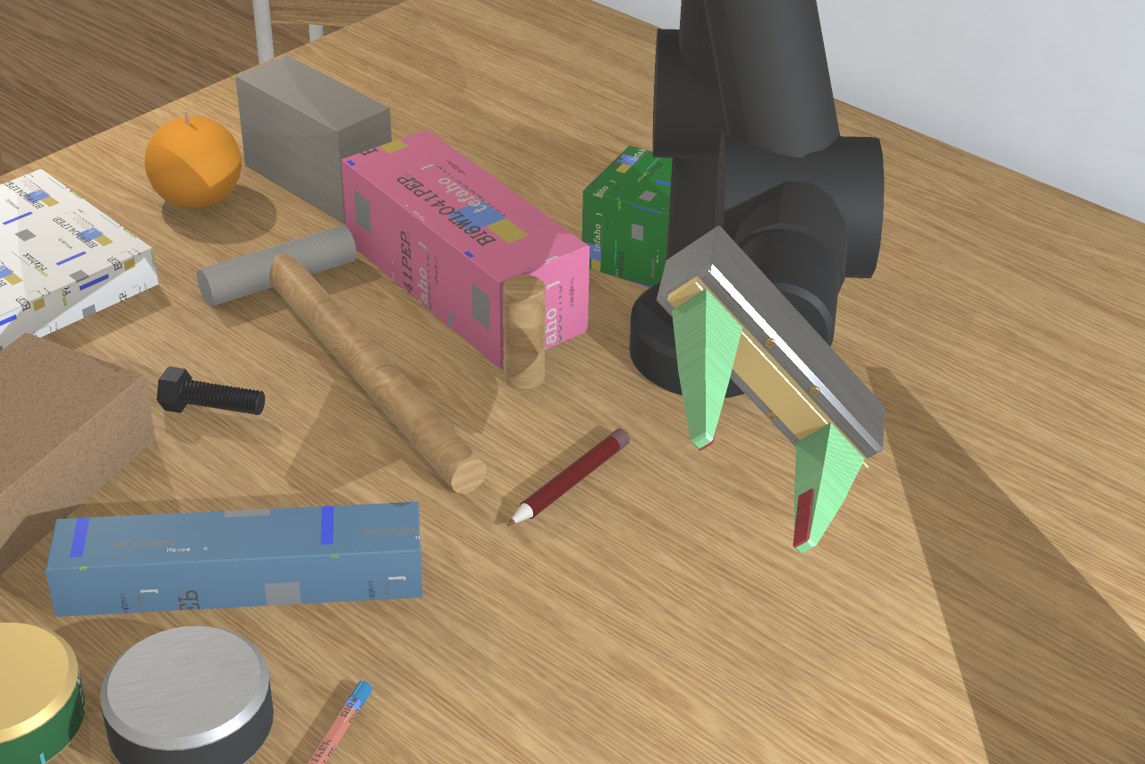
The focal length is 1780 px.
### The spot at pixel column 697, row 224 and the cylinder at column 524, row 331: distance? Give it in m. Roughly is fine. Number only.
0.13

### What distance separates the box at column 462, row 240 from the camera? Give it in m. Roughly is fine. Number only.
1.17

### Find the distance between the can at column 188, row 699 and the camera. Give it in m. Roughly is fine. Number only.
0.90

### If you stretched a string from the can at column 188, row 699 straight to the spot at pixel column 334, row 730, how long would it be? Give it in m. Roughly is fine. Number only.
0.08

